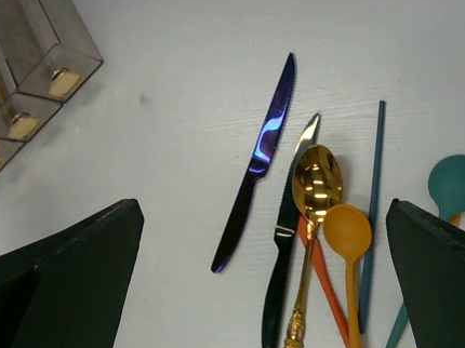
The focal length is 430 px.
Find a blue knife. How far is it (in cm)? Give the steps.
Position in the image: (256, 163)
Opposite edges: (220, 271), (296, 63)
Apparent span = sqrt((296 - 220)**2 + (271 - 63)**2) = 221 px
Physical span ~ 20.4 cm
Distance = focal length * physical span / apparent span = 430 * 20.4 / 221 = 39.7 cm
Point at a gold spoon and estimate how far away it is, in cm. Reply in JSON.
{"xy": [316, 185], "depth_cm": 33.9}
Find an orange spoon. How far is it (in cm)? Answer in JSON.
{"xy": [348, 230], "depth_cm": 33.8}
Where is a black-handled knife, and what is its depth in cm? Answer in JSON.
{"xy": [278, 270], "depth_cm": 36.8}
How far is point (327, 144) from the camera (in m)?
0.366
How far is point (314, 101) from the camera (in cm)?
37.7
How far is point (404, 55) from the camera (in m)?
0.345
